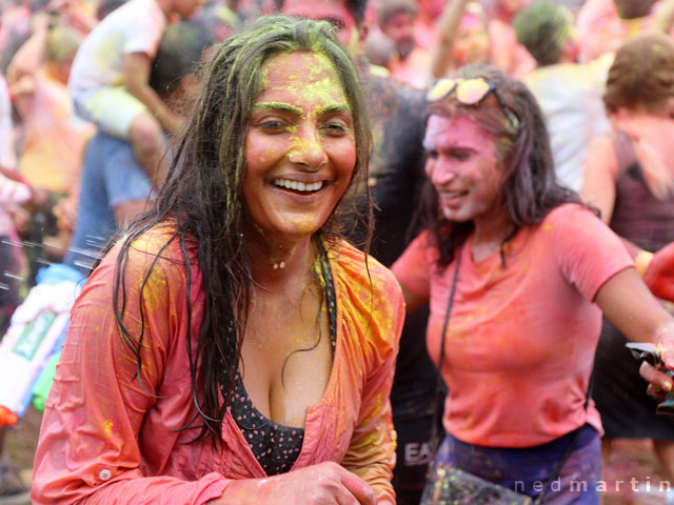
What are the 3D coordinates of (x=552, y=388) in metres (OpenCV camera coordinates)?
(0.68, 0.43, 2.67)

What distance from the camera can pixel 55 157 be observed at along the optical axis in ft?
17.7

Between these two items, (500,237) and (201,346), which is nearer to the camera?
(201,346)

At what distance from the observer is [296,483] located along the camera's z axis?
5.39ft

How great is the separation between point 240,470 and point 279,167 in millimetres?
638

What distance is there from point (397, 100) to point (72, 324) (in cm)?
200

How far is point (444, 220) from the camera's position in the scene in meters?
3.04

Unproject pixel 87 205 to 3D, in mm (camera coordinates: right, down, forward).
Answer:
(-1149, -216, 3879)

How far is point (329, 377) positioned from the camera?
1.91 metres

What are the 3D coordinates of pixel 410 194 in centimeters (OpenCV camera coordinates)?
(30, -24, 340)

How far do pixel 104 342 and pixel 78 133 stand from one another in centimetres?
413

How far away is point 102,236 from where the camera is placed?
367cm

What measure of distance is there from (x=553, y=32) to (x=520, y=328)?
2643 mm

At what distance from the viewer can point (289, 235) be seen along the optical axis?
184 cm

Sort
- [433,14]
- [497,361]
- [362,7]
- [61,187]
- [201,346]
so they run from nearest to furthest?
1. [201,346]
2. [497,361]
3. [362,7]
4. [61,187]
5. [433,14]

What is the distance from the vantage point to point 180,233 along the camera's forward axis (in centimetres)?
176

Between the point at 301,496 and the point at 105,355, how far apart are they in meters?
0.47

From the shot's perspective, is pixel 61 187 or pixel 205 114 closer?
pixel 205 114

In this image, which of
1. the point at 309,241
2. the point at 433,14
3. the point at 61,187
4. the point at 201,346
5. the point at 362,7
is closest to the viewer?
the point at 201,346

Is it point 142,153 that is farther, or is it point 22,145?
point 22,145

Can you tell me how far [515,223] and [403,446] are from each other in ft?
3.54

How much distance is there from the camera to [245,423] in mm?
1748

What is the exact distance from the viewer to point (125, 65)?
154 inches
